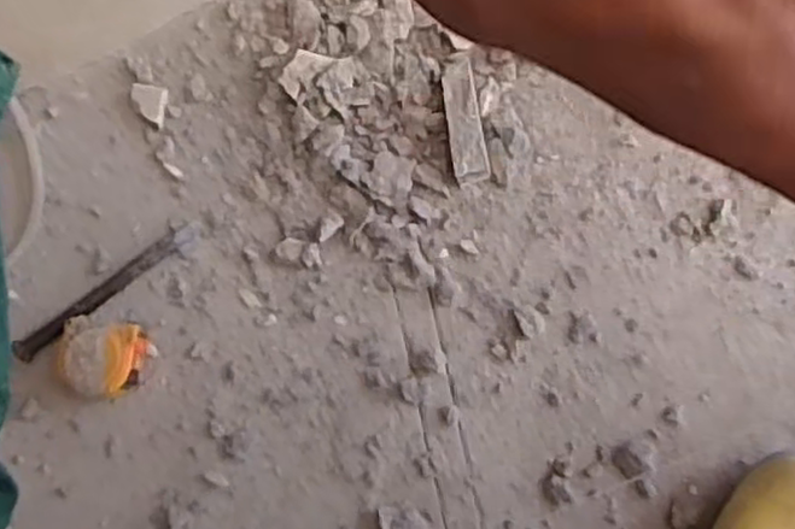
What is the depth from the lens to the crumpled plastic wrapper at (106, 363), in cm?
66.5
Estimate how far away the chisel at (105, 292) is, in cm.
67.8
